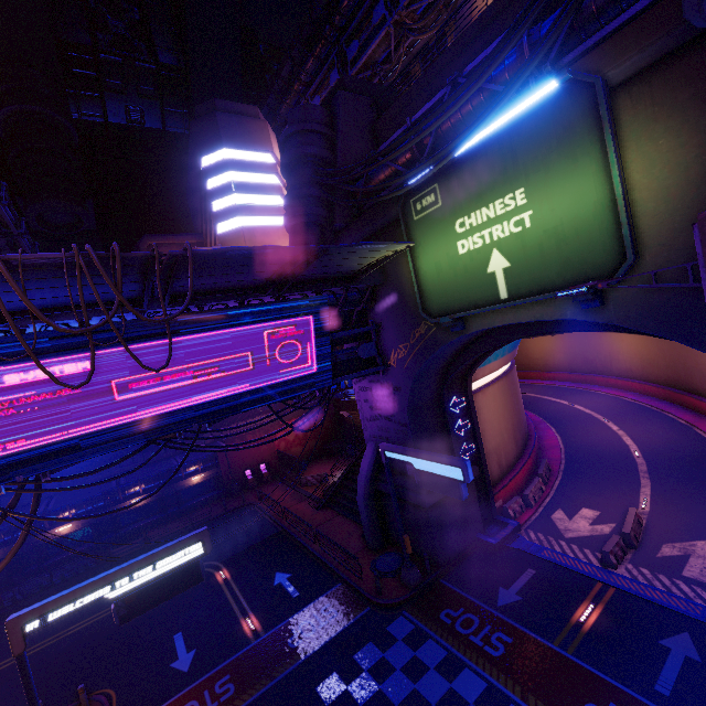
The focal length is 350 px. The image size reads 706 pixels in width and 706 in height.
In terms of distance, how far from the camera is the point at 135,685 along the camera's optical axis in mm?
15602

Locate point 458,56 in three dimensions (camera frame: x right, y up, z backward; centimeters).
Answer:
(463, 1301, -1551)

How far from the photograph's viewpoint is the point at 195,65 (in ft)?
182

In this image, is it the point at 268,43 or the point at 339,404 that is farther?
the point at 268,43

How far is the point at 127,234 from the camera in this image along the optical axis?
5916 centimetres

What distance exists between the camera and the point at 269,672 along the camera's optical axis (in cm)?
1478

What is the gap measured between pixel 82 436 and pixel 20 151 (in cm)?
4645

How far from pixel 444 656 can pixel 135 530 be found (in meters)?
28.6

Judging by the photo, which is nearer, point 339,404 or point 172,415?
point 172,415

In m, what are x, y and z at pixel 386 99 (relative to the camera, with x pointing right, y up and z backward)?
(2.07, 15.58, -21.72)

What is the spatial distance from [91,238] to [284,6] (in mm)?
51424

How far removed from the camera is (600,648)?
42.0ft

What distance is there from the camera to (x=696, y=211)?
8.50 meters

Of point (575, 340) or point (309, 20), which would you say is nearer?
point (309, 20)

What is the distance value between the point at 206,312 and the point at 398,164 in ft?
35.5

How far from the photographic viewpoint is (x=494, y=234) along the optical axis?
12.1 metres

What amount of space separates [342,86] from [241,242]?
22.8 metres

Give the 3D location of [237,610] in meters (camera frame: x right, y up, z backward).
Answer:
(-6.17, -13.78, -18.89)

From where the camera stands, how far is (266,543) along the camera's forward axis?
25062 millimetres

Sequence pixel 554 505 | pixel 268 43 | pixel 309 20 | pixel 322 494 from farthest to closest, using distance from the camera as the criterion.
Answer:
pixel 268 43
pixel 309 20
pixel 322 494
pixel 554 505

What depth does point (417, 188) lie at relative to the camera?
14.3 m

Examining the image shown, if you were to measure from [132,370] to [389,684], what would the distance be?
14.7m

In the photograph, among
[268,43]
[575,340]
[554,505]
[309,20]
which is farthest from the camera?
[268,43]
